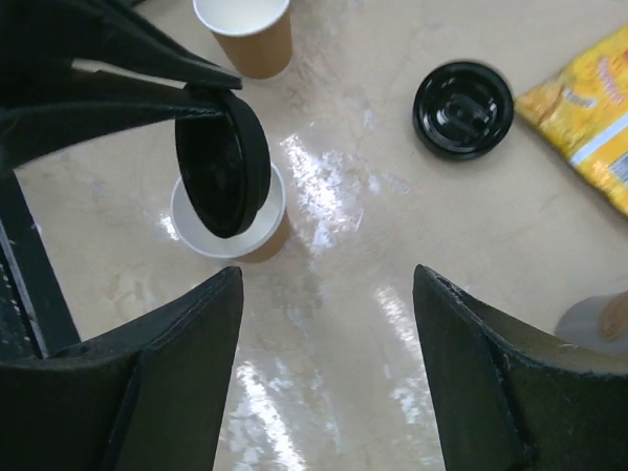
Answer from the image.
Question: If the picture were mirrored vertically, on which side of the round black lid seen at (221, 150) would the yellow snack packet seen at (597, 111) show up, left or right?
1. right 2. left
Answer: 1. right

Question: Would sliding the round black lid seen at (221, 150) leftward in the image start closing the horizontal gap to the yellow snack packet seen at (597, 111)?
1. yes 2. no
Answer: 2. no

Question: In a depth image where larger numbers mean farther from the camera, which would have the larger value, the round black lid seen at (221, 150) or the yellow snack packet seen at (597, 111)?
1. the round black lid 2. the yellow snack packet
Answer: 2. the yellow snack packet

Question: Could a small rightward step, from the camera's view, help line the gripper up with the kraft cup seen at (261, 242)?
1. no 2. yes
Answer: 1. no

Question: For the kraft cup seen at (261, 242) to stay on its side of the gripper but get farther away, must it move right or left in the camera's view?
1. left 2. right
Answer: 1. left

